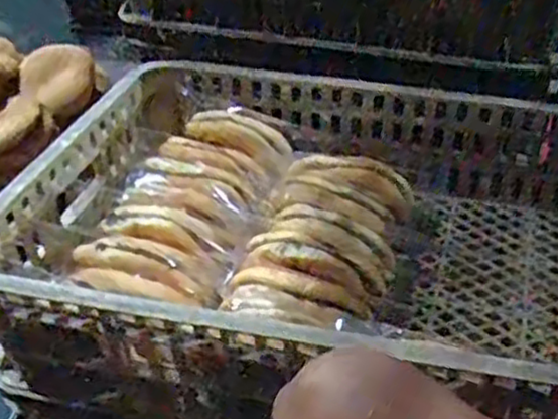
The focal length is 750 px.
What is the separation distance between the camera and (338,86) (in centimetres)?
86.6

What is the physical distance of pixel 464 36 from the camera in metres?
0.867

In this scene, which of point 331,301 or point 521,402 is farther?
point 331,301

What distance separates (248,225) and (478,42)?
0.353 metres

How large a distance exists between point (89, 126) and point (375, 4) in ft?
1.161

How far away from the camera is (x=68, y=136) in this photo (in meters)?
0.801

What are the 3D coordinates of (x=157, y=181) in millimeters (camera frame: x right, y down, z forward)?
(-128, -29, 812)

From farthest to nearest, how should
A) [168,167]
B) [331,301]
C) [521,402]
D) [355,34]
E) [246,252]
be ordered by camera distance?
1. [355,34]
2. [168,167]
3. [246,252]
4. [331,301]
5. [521,402]

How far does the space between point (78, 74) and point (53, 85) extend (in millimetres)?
51

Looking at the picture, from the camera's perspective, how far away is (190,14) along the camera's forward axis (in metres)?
1.033

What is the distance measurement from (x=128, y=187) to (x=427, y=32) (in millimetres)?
389

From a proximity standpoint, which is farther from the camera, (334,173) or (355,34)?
(355,34)

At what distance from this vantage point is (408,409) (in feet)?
1.461

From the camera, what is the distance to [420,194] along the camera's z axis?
87.5 cm

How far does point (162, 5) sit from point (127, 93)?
0.717 ft

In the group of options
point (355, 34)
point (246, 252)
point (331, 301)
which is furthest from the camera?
point (355, 34)

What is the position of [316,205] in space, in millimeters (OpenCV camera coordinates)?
(39, -3, 762)

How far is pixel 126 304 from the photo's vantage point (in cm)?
57.7

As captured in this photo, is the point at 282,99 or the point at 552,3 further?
the point at 282,99

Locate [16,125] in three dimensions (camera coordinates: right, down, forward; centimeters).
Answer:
(-39.6, -12.6, 118.9)

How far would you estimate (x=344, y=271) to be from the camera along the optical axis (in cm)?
70.0

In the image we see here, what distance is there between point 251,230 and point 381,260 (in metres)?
0.135

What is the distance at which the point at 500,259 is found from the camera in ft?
2.625
